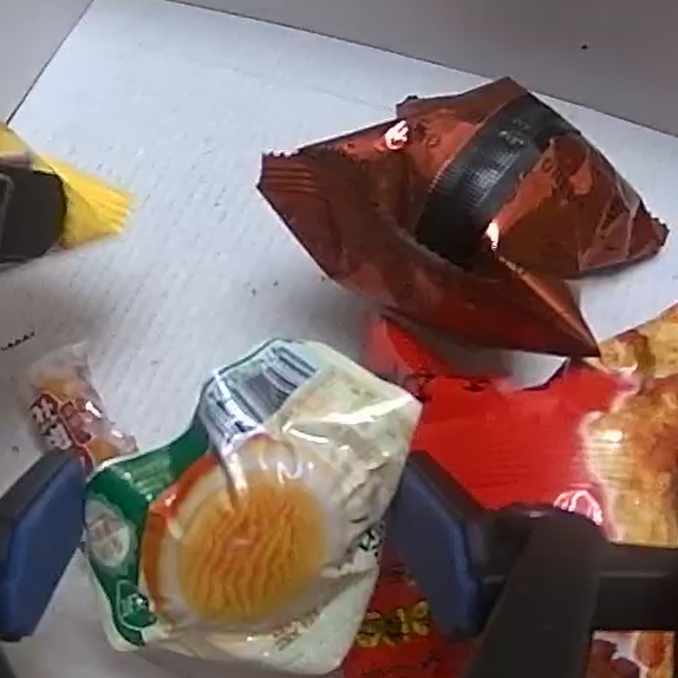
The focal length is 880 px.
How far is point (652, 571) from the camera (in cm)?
8.4
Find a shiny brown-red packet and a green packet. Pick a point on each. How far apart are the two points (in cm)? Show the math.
Shiny brown-red packet: pixel (460, 214), depth ≈ 17.9 cm
Green packet: pixel (236, 540), depth ≈ 12.3 cm
Gap across the image ≈ 6.8 cm
Depth gap = 17.9 - 12.3 = 5.6 cm
Total distance = √(gap across the image² + depth gap²) = √(6.8² + 5.6²) = 8.8 cm
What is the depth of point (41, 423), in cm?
22.7
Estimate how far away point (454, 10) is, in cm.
25.1
